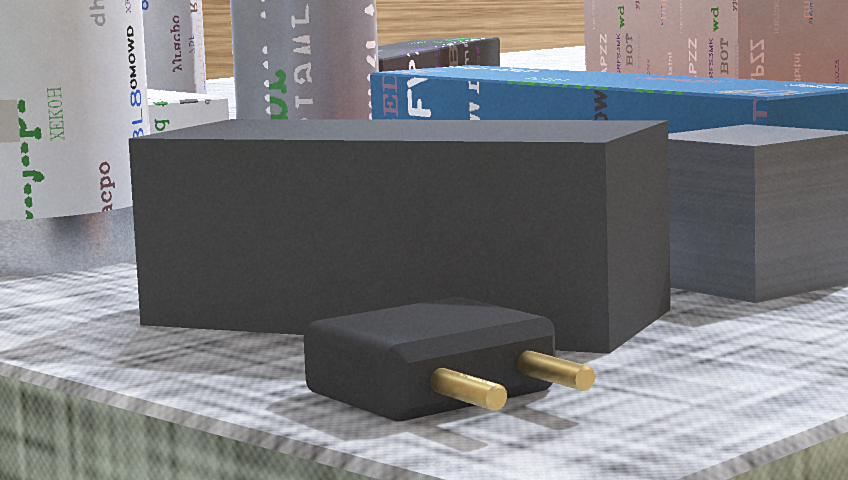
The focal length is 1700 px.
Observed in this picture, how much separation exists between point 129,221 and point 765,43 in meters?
0.31

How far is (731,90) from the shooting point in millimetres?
451

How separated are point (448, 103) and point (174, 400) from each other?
0.825 ft

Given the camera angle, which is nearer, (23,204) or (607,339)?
(607,339)

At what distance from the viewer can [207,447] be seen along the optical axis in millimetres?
299

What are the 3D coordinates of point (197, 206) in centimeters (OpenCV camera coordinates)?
(-4.9, -0.7, 37.1)

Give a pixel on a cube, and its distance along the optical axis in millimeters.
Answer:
(758, 211), 379 millimeters

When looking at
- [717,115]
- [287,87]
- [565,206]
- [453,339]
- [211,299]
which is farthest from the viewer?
[287,87]

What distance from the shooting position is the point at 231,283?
1.217ft

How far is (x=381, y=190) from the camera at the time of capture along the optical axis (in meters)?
0.35

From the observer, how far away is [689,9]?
70.7 centimetres

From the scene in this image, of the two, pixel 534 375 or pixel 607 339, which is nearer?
pixel 534 375

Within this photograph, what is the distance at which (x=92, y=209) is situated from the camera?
45.8 cm

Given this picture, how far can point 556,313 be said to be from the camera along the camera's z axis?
0.34 metres

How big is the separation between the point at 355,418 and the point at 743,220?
12.4cm

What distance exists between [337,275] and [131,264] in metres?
0.12

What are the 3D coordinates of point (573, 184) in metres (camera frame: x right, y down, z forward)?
(0.029, -0.011, 0.335)

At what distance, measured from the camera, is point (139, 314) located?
39.5 cm
